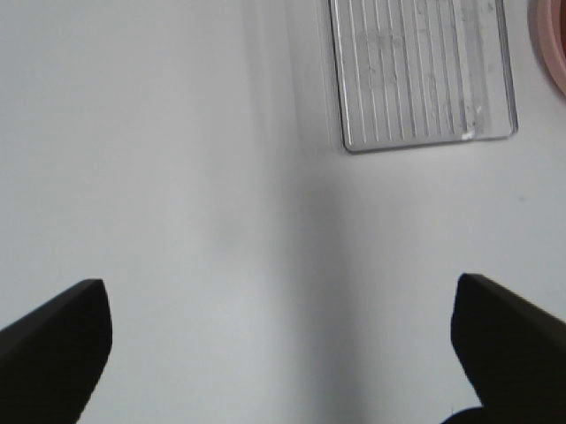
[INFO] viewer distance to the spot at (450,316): 37cm
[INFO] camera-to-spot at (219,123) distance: 37cm
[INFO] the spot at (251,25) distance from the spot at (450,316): 30cm
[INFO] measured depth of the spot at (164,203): 37cm
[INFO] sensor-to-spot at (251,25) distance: 38cm
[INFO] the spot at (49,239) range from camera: 36cm
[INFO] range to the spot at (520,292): 37cm
